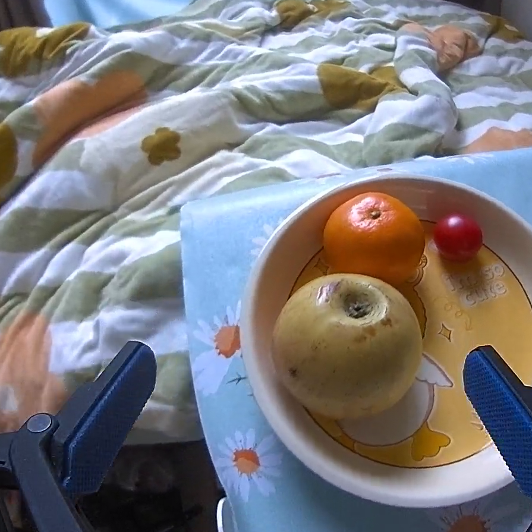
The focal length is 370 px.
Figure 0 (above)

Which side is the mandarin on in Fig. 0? Right
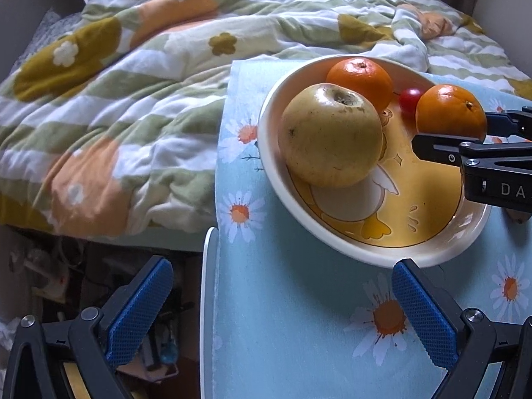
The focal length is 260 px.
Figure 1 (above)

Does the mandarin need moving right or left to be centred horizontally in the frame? Left
